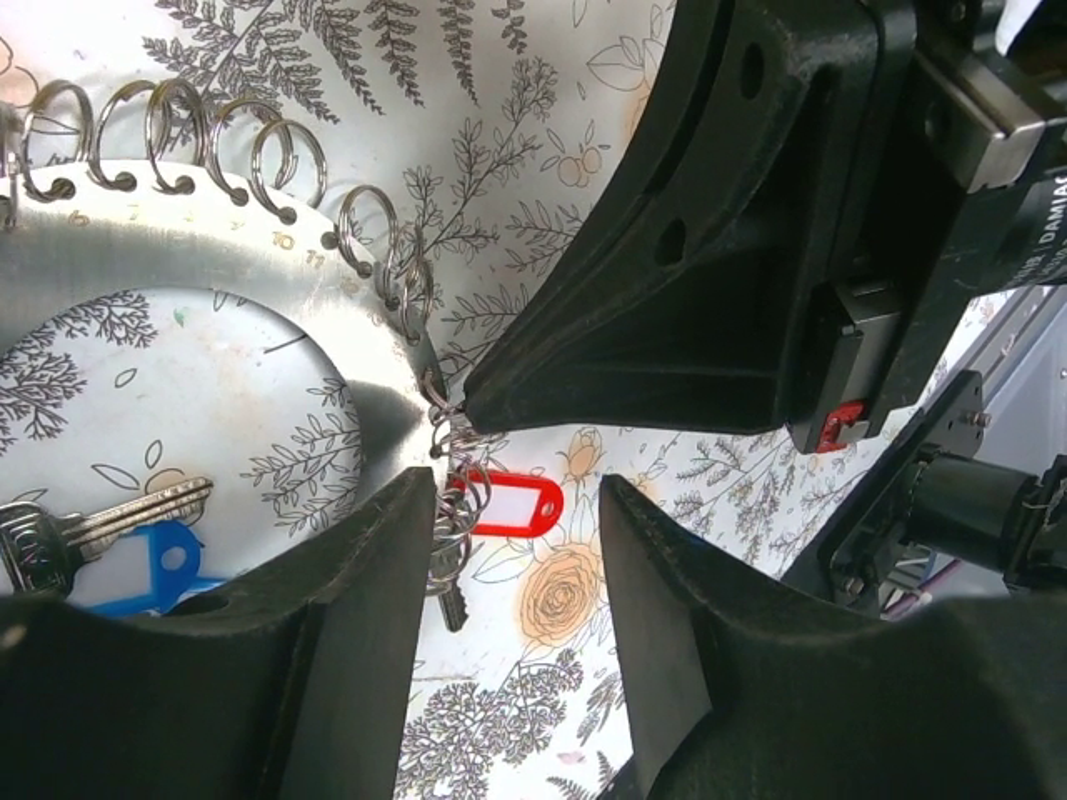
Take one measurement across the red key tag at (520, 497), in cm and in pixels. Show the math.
True span ≈ 2.2 cm
Edges: (516, 537), (523, 476)
Span in pixels = √((523 - 516)² + (537 - 476)²) = 61 px
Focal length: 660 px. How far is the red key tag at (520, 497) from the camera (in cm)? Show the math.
Distance = focal length × true span / span in pixels = 660 × 2.2 / 61 = 23.8 cm
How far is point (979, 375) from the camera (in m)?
0.450
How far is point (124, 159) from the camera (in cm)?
14.0
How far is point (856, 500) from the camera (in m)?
0.389
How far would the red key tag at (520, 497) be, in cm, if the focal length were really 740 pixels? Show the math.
Distance = focal length × true span / span in pixels = 740 × 2.2 / 61 = 26.7 cm
